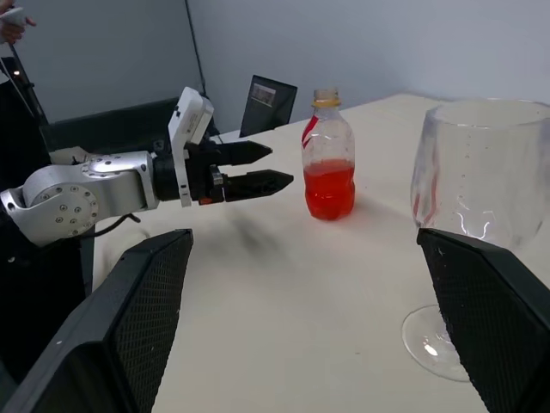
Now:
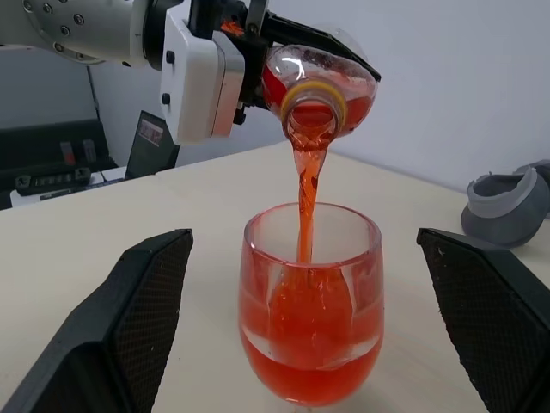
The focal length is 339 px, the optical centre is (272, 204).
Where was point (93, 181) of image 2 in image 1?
hidden
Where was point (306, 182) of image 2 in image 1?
moved
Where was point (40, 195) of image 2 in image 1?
hidden
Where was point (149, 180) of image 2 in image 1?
[268, 135]
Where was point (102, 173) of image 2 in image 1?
[219, 136]
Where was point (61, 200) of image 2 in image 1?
hidden
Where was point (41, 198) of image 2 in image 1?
hidden
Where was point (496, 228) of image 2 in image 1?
out of view
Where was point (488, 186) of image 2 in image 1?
out of view
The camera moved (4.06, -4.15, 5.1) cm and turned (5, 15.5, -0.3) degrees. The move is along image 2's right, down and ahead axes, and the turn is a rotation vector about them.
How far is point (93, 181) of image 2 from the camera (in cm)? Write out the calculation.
Same point in image 1: hidden, so can't triangulate
Depth by eye: about 102.4 cm
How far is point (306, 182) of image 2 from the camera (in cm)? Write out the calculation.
Same point in image 1: it moved, so can't triangulate
Depth by eye: about 16.7 cm
